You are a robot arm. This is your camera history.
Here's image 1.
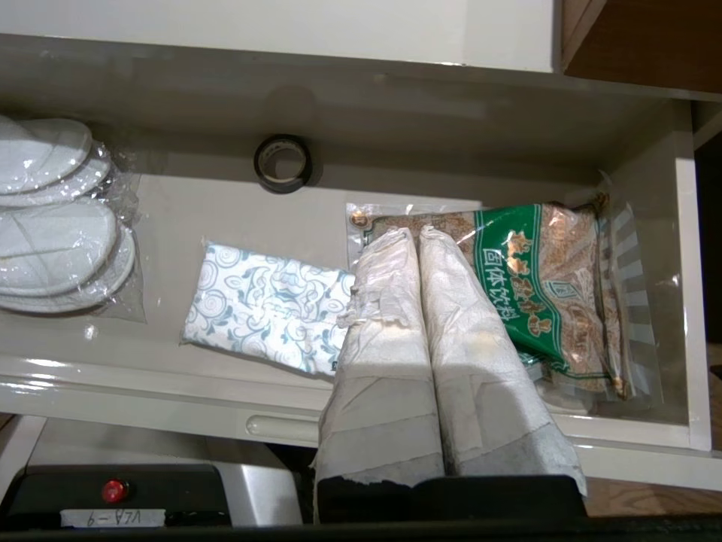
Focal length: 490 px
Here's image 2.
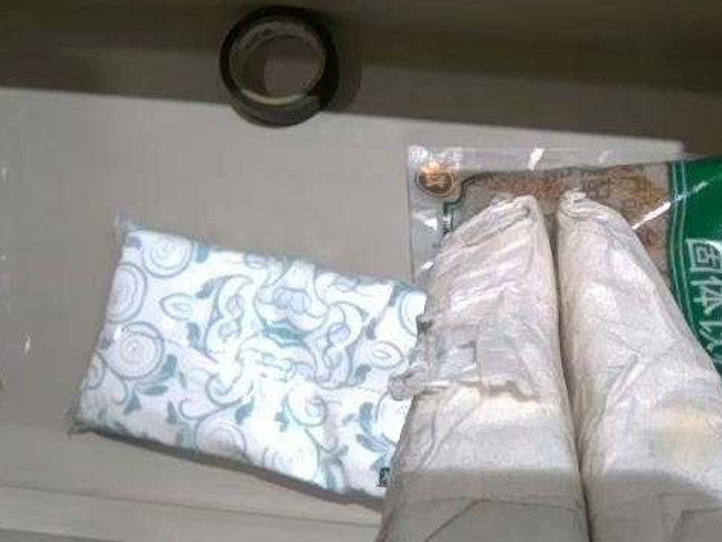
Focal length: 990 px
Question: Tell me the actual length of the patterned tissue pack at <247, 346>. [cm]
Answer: About 14.8 centimetres, I think.

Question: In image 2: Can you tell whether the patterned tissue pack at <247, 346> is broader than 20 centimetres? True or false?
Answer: false

